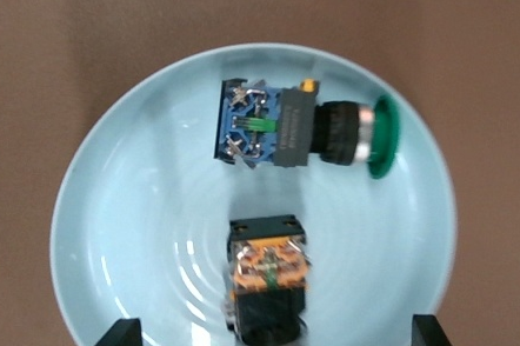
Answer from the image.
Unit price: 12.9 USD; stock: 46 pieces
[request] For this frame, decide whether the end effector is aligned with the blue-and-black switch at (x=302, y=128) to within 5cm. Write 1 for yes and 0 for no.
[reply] 0
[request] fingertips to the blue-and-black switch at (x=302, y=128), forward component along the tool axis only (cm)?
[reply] 3.3cm
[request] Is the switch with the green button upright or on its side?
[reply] on its side
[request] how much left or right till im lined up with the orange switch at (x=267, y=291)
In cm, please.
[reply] left 0.8cm
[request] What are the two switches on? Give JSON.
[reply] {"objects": "two switches", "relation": "on", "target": "light blue plate"}
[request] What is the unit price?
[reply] 12.9 USD
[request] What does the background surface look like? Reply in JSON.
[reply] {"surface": "plain brown"}
